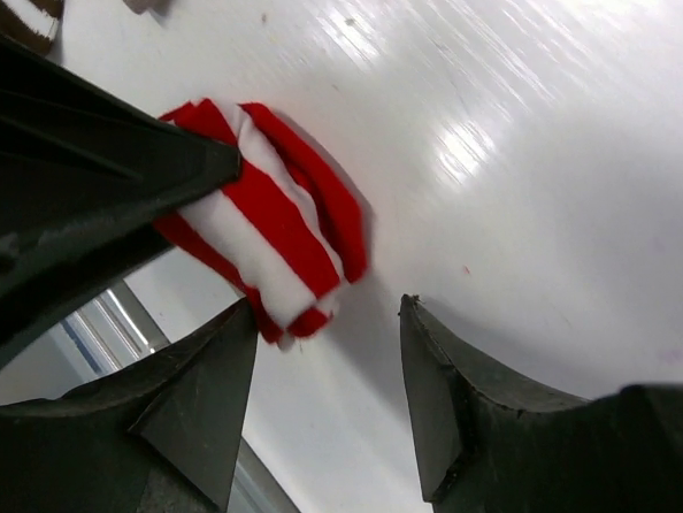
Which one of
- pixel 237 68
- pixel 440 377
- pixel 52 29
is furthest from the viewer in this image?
pixel 52 29

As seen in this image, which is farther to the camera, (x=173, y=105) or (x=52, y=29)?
(x=52, y=29)

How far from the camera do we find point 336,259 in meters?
0.15

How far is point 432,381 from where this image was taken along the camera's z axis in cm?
9.2

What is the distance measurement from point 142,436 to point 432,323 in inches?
2.88

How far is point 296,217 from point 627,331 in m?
0.10

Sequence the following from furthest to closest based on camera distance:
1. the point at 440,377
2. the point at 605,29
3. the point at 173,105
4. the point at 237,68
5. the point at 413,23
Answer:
the point at 173,105
the point at 237,68
the point at 413,23
the point at 605,29
the point at 440,377

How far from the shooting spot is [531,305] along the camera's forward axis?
0.440 ft

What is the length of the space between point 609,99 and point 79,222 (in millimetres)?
131

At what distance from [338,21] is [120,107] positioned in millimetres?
71

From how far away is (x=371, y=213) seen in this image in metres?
0.15

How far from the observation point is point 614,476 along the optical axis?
0.116 feet

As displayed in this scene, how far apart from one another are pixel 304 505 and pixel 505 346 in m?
0.14

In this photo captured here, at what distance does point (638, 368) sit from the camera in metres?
0.12

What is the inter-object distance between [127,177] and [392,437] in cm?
13.5

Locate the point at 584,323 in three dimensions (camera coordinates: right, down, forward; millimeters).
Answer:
(69, 19, 128)

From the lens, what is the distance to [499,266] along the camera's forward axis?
13.6cm

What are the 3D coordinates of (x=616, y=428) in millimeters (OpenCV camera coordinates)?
(22, 13, 35)

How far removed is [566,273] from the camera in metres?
0.13

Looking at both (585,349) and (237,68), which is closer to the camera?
(585,349)

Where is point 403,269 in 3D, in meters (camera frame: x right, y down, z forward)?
(0.021, 0.004, 0.154)

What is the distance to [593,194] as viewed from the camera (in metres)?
0.12
